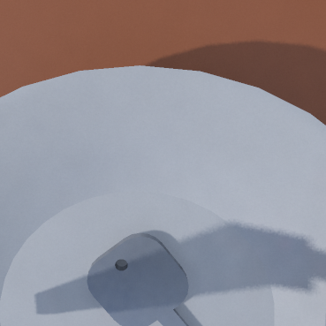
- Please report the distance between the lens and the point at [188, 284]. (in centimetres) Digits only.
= 11.3
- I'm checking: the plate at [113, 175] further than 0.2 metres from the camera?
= No.
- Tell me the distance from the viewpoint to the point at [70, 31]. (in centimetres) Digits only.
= 9.9
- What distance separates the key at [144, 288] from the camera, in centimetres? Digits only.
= 10.9
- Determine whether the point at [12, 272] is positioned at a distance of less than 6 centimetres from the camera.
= No.
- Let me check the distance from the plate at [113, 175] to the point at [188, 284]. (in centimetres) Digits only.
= 4.4
